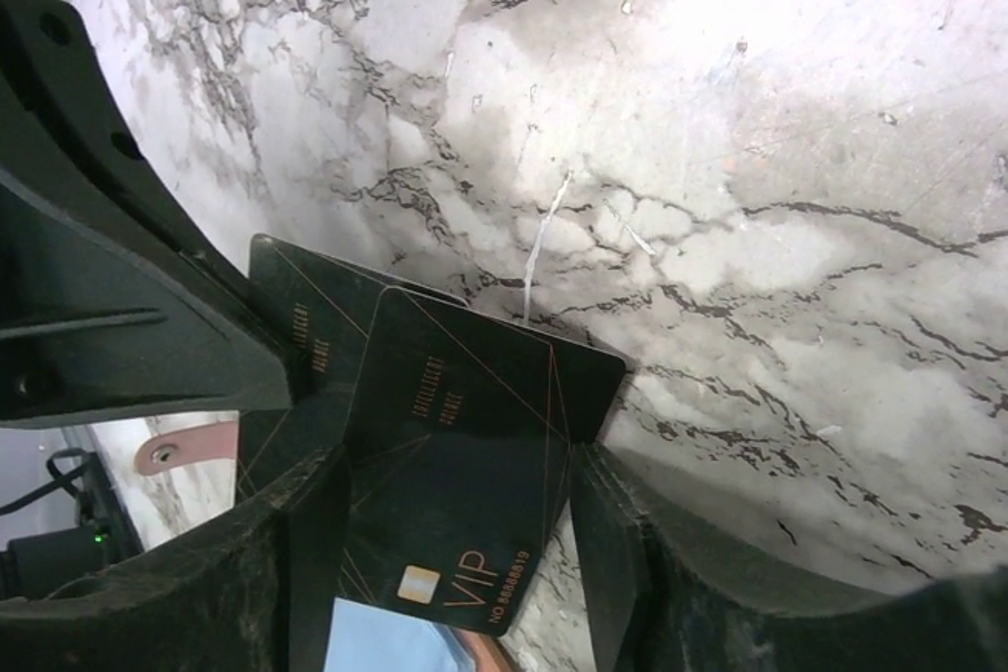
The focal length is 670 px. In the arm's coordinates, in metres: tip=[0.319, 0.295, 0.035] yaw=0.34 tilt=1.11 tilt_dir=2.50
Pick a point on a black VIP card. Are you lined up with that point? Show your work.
Black VIP card: pixel (481, 393)
Where the gripper would land if lowered vertically: (470, 455)
Gap right in the image ≈ 0.004 m
Gap up in the image ≈ 0.014 m
Image right, in the arm's axes = (cos(yaw), sin(yaw)) = (cos(0.34), sin(0.34)) = (0.943, 0.333)
Image up, in the arm's axes = (-sin(yaw), cos(yaw)) = (-0.333, 0.943)
Move = gap right · image right + gap up · image up = 0.004 · (0.943, 0.333) + 0.014 · (-0.333, 0.943) = (-0.001, 0.015) m
Target = tip + move = (0.319, 0.295) + (-0.001, 0.015) = (0.318, 0.310) m
Distance to move = √((-0.001)² + 0.015²) = 0.015 m
Lined up (within 0.02 m)? 0.015 < 0.02, so yes
